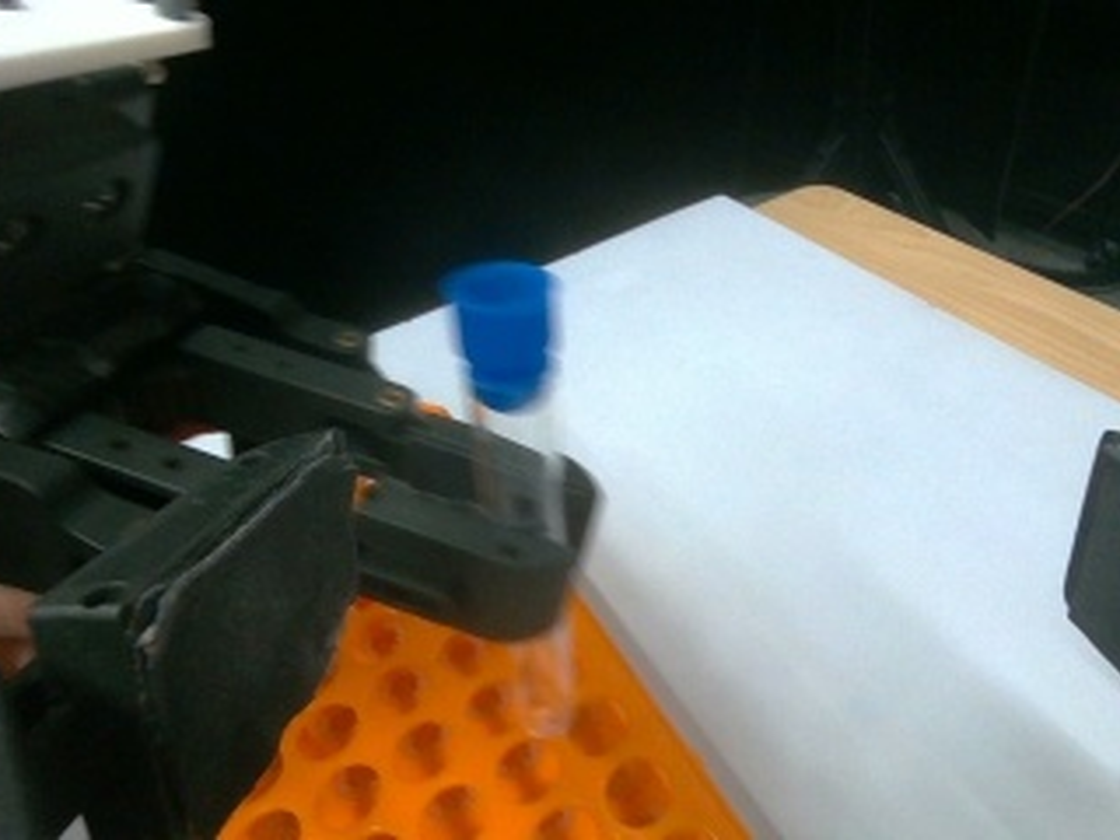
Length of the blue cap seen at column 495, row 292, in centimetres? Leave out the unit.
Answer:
2.1
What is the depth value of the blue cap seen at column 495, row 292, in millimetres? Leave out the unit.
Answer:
109
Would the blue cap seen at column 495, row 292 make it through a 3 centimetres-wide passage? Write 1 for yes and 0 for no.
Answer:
1
